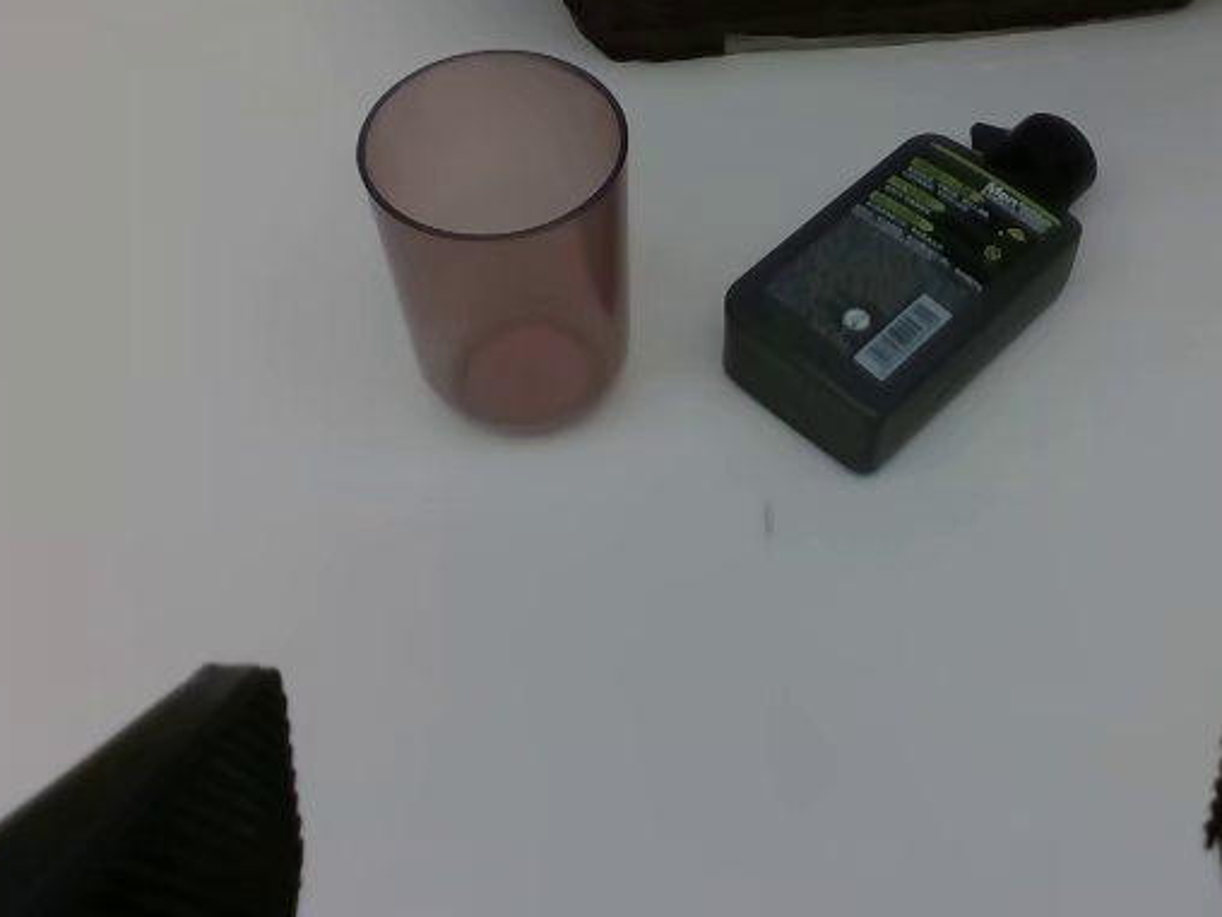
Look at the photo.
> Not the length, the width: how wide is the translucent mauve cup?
65 mm
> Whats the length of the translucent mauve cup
108 mm
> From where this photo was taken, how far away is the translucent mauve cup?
362 mm
